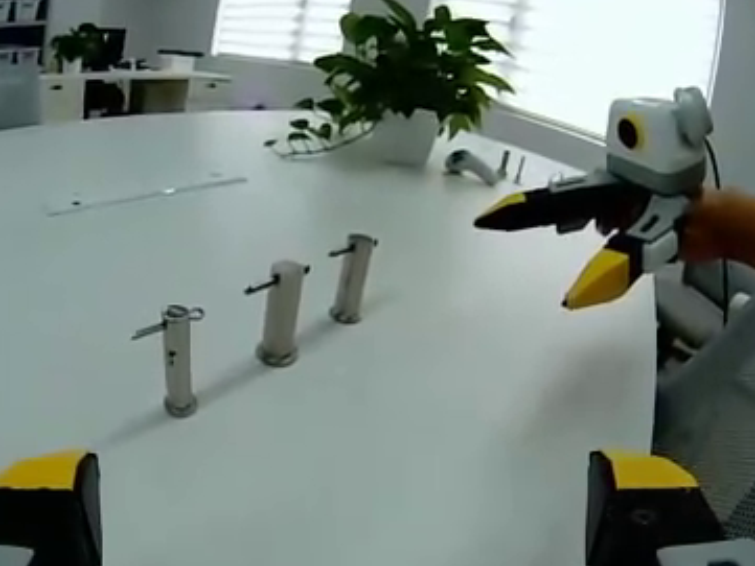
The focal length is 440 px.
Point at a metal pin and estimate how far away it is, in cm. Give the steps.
Location: (358, 247)
Opposite edges: (338, 320), (357, 234)
Apparent size = √((357 - 338)² + (320 - 234)²) = 88 px
Real size ≈ 6.7 cm
Distance = focal length · real size / apparent size = 440 · 6.7 / 88 = 33.5 cm
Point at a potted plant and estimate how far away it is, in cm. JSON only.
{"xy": [410, 80], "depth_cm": 78.7}
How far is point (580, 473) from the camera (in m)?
0.213
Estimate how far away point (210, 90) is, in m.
3.090
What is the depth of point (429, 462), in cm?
21.5
